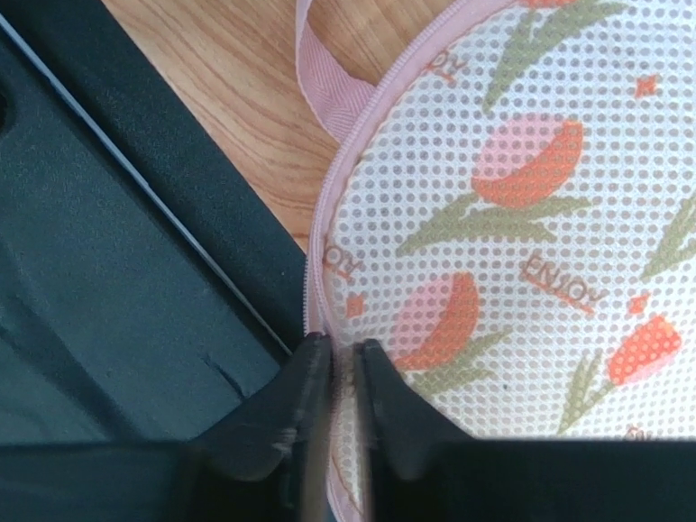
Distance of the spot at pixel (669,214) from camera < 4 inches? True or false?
False
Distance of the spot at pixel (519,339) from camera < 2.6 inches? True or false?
False
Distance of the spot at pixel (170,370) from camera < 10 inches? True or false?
True
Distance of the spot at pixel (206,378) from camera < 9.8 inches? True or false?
True
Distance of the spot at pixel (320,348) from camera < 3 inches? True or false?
False
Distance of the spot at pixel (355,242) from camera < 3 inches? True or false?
False
